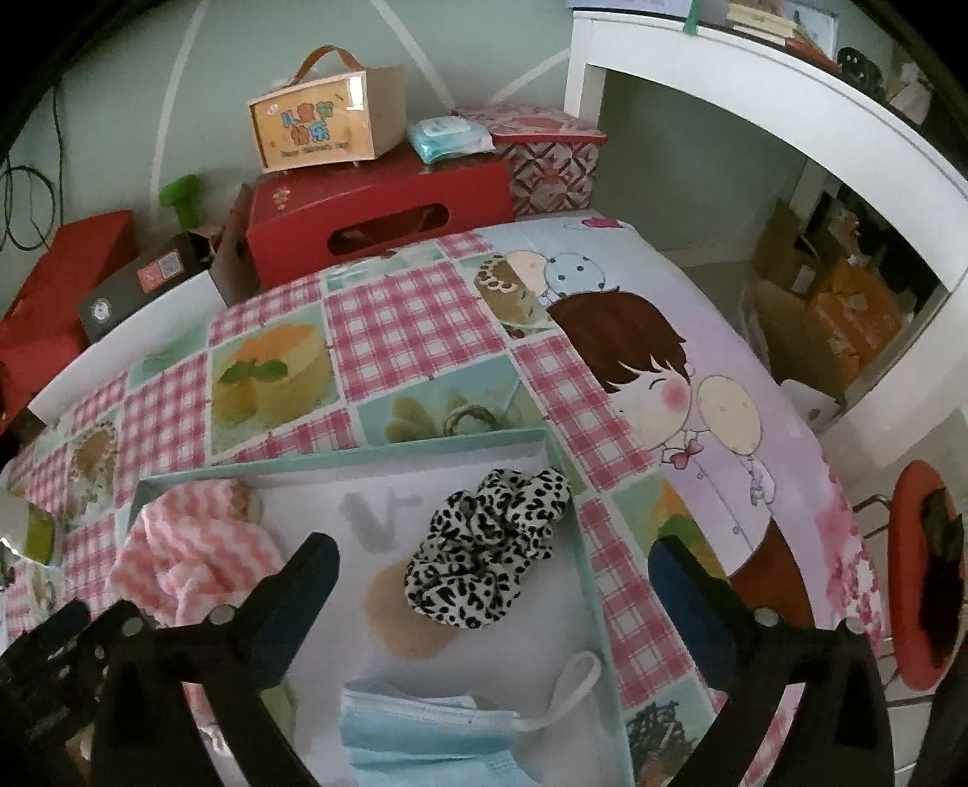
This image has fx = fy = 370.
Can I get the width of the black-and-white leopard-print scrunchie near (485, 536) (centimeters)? Probably around 5.5 cm.
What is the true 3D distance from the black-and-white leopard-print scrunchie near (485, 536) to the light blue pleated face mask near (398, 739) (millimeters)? They're about 113 mm apart.
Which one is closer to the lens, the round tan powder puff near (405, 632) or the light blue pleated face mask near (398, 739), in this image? The light blue pleated face mask is the nearer one.
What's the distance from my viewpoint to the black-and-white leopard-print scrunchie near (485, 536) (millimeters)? It's roughly 175 mm from the lens.
